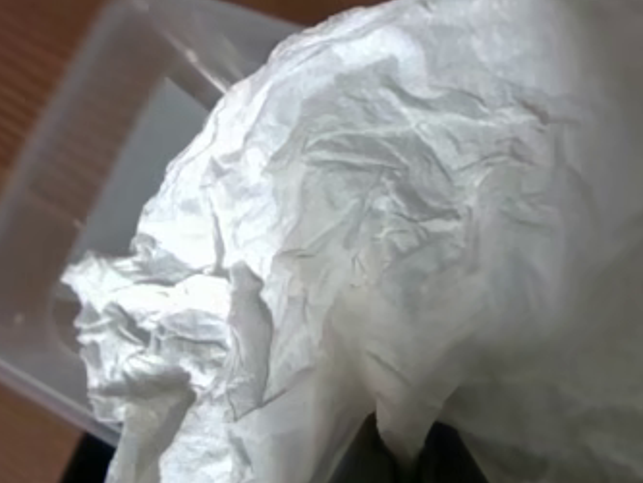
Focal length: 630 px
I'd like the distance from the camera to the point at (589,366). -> 86mm
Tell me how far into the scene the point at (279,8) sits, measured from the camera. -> 315mm
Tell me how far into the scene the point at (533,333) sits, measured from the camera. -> 86mm
